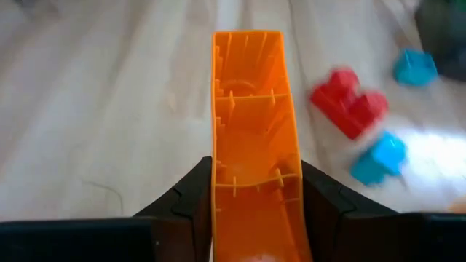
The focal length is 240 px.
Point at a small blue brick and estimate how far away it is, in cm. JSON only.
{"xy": [415, 69], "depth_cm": 26.0}
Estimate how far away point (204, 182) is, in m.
0.079
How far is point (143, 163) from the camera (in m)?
0.183
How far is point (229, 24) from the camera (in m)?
0.299
